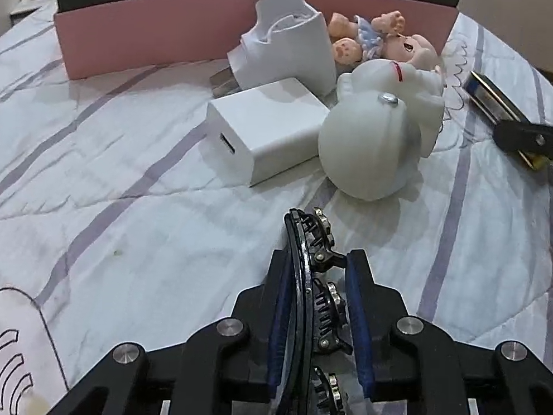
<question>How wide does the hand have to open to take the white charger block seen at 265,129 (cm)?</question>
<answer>Approx. 5.3 centimeters</answer>
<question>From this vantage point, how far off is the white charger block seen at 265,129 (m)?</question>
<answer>Approx. 0.143 meters</answer>
